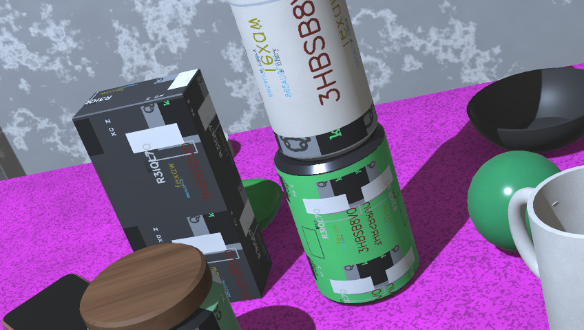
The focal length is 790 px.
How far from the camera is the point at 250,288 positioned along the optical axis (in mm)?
567

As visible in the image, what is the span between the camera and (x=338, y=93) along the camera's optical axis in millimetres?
466

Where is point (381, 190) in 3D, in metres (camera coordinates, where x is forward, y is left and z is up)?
(0.497, -0.056, -0.016)

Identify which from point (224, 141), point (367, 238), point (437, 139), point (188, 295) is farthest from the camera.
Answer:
point (437, 139)

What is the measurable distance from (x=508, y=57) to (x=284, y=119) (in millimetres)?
435

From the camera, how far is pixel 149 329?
1.358 feet

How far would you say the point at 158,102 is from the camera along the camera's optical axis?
1.654 feet

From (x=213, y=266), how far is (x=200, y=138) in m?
0.102

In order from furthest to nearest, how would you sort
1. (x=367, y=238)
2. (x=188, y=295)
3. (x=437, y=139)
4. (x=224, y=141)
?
(x=437, y=139) → (x=224, y=141) → (x=367, y=238) → (x=188, y=295)

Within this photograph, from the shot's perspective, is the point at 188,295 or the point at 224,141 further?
the point at 224,141

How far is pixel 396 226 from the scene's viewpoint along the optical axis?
0.512 meters

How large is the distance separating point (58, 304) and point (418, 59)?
17.73 inches

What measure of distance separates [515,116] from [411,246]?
0.210 m

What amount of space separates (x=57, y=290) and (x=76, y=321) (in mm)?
60

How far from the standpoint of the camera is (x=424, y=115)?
2.480 ft

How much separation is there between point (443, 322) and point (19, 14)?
635 millimetres

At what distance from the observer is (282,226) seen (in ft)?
2.137

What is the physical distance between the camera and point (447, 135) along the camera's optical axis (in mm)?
705

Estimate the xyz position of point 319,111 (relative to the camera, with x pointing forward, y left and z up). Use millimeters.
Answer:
(467, -16, 31)

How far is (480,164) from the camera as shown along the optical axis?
2.117 ft

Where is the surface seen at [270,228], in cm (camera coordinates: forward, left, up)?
(65.4, 1.8, -5.3)

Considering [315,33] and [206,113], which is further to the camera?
[206,113]
